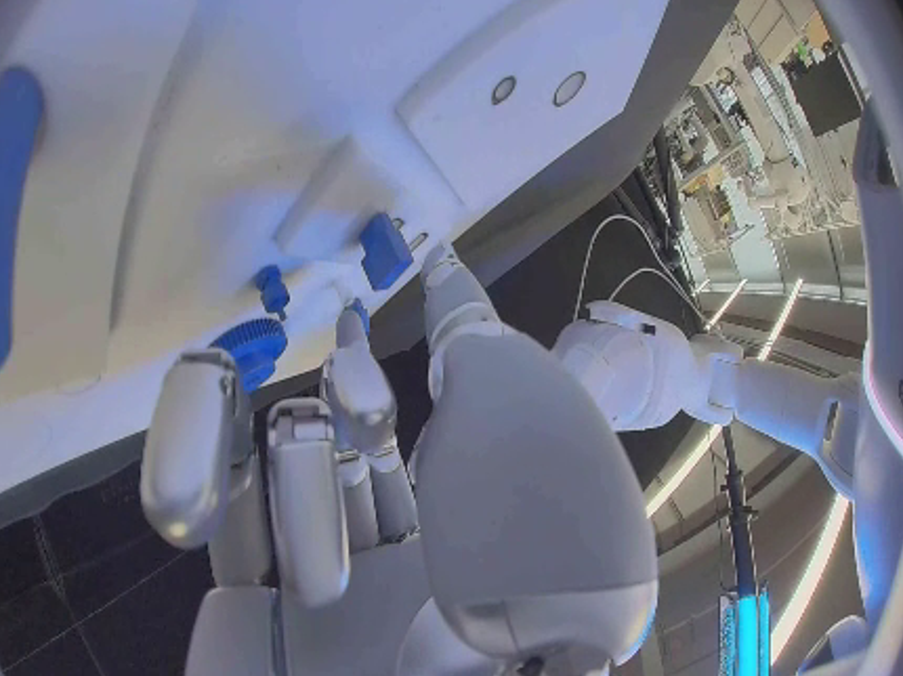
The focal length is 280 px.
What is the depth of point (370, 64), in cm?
6.6
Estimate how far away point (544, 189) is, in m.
0.261
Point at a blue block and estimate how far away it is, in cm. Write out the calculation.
Position in the image: (385, 252)
Endpoints: (363, 260), (404, 240)
Apparent size = √((404 - 363)² + (260 - 240)²) = 46 px
Real size ≈ 2.2 cm
Depth = focal length × real size / apparent size = 280 × 2.2 / 46 = 13.4 cm
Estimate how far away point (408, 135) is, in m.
0.103
